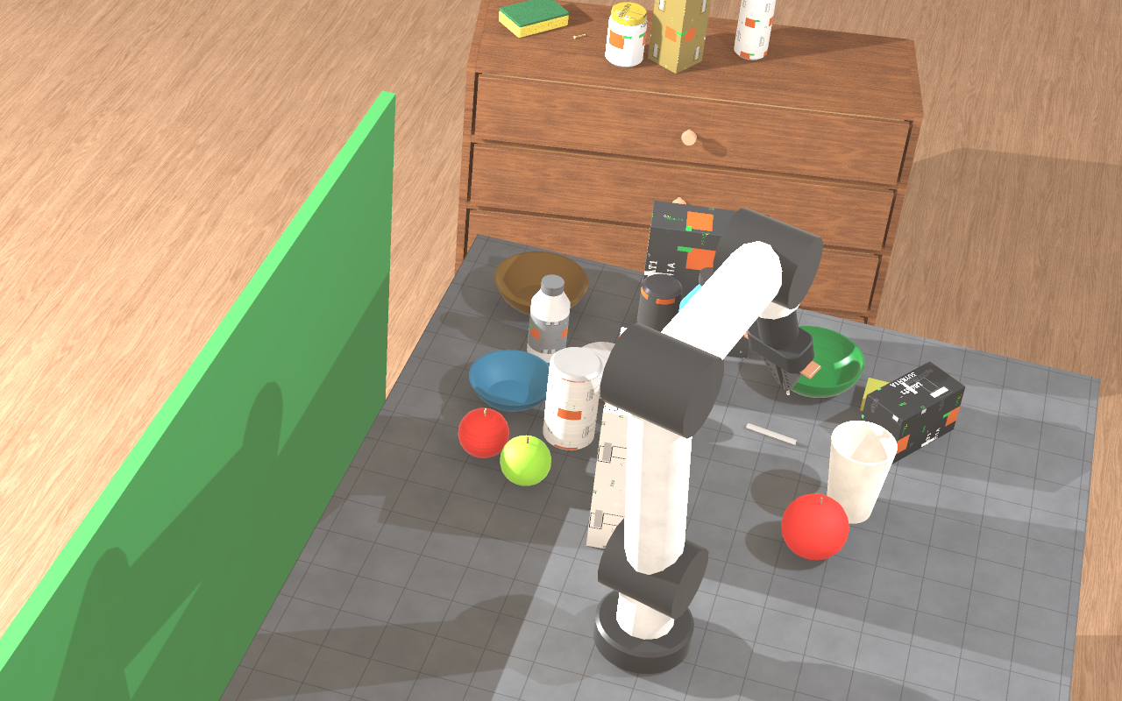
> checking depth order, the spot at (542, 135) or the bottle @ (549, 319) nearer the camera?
The bottle @ (549, 319).
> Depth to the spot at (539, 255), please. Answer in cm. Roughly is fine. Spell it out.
Two hundred seventy-two centimetres.
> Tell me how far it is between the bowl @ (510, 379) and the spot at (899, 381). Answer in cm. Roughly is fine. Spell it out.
Fifty-one centimetres.
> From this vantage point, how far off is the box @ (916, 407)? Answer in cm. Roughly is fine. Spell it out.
Two hundred forty-seven centimetres.
